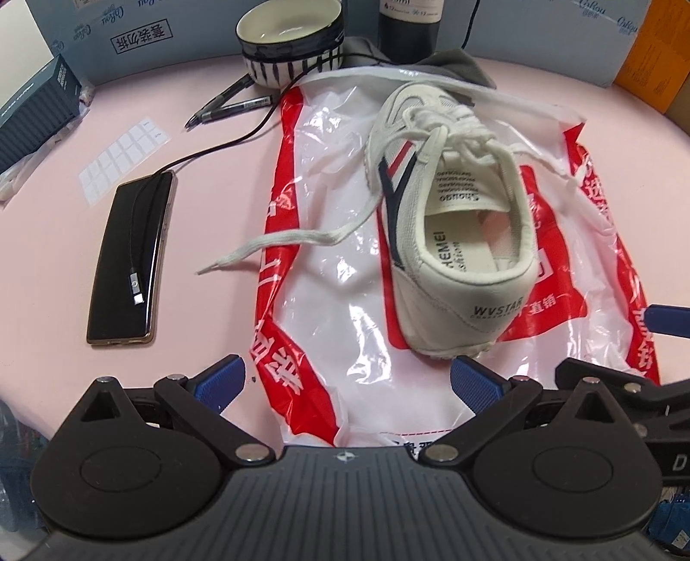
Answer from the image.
Input: How far does point (237, 184) lie from the point of view of this shot?
1: 10.2 inches
2: 15.9 inches
3: 6.5 inches
4: 4.2 inches
Output: 1
Input: What's the distance to point (158, 211) from the camera position?
1: 39.5 inches
2: 19.4 inches
3: 9.5 inches
Output: 3
Input: How far does the camera sit from point (297, 332)?
1: 3.6 inches
2: 7.6 inches
3: 5.2 inches
4: 2.4 inches
Output: 2
Input: What's the z-distance of point (141, 504) from the camera?
1: 0.3 inches
2: 0.5 inches
3: 0.8 inches
4: 1.4 inches
Output: 4
Input: Calculate the distance from point (297, 332) to point (541, 127).
1: 4.0 inches
2: 12.4 inches
3: 5.8 inches
4: 8.5 inches
Output: 2
Input: What's the depth of point (505, 219) in this frame?
1: 7.5 inches
2: 14.9 inches
Output: 1
Input: How far from the camera would you say point (517, 371) is?
1: 7.3 inches
2: 10.5 inches
Output: 1
